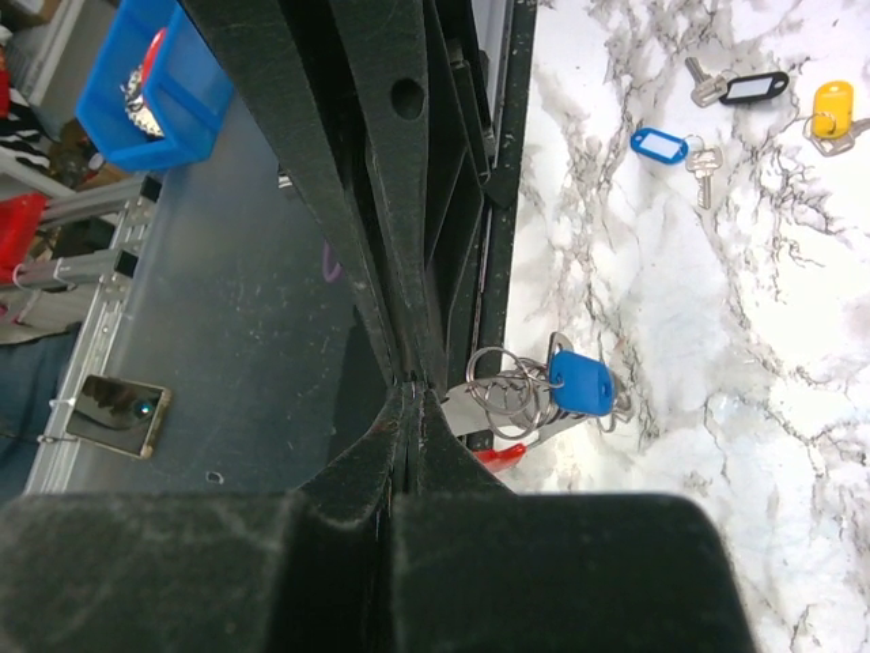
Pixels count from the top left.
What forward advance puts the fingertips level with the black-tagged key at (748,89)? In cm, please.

Around 31.3 cm to go.

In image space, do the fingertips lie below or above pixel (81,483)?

The fingertips appear above pixel (81,483) in the picture.

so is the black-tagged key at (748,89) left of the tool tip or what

No

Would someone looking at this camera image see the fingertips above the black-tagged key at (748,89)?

No.

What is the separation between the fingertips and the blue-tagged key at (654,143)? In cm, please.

roughly 36.9 cm

